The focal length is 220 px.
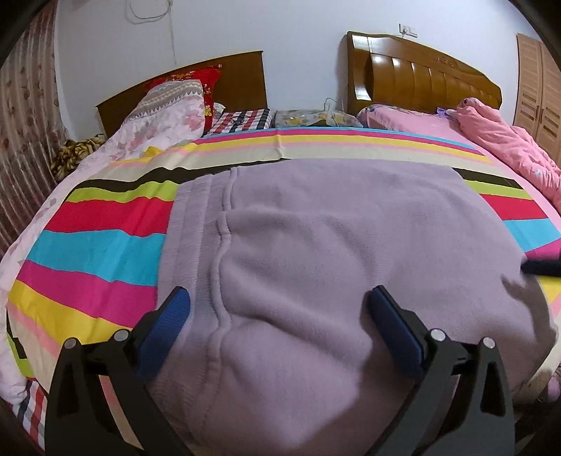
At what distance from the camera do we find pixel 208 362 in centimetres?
7.9

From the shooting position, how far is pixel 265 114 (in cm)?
127.7

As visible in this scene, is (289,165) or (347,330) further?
(289,165)

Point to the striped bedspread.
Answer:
[91,246]

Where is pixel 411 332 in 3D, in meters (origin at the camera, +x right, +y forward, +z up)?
(0.053, 0.068, -0.040)

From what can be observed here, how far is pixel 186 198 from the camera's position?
15.9cm

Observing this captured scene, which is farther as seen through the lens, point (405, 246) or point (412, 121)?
point (412, 121)

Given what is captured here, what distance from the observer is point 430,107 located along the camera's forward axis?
3.906ft

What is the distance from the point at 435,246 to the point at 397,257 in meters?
0.03

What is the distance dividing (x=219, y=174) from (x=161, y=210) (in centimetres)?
11.7

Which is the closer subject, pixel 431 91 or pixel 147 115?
pixel 147 115

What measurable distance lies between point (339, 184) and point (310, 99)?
1.56 m

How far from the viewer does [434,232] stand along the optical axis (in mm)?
118

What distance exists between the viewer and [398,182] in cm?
15.5

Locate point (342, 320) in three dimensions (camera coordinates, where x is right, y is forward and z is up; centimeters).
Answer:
(2.8, 8.7, -3.9)

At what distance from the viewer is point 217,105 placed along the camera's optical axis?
4.137 feet

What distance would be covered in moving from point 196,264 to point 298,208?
0.218ft

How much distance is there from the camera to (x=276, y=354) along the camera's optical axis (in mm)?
77
